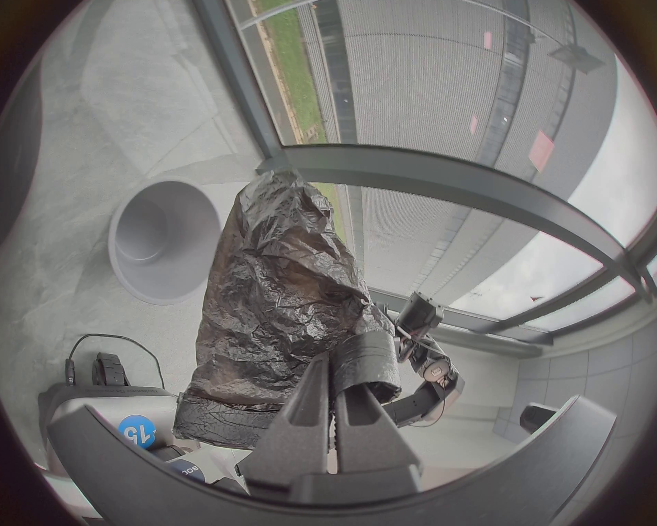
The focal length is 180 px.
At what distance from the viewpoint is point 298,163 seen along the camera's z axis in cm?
60.8

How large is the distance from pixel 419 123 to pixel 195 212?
69.8 cm

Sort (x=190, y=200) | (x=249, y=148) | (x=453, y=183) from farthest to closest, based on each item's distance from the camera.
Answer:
(x=249, y=148)
(x=453, y=183)
(x=190, y=200)

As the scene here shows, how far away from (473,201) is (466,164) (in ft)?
0.507

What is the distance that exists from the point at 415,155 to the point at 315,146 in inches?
15.24

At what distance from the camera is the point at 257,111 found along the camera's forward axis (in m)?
0.511

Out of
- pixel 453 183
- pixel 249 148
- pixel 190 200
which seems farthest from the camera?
pixel 249 148

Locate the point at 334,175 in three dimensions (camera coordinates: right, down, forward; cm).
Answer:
(2.1, -30.4, 58.1)

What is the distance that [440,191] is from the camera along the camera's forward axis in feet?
1.572

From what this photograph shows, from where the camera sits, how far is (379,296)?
5.740ft

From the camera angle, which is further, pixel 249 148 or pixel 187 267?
pixel 249 148

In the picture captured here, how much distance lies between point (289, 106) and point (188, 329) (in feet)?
2.933

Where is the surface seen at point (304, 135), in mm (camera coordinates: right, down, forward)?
(-98, -517, 623)

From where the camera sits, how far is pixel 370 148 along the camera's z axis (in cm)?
57.6

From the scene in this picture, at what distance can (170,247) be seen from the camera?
1.247 ft

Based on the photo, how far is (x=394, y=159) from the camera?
52.8 cm

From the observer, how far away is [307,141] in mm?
645

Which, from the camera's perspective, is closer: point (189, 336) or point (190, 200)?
point (190, 200)

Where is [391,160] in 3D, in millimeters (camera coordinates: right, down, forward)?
(211, -344, 528)

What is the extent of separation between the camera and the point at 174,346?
1.511 ft

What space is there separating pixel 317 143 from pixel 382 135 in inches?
10.34

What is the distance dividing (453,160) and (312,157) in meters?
0.512

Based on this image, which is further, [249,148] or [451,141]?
[249,148]
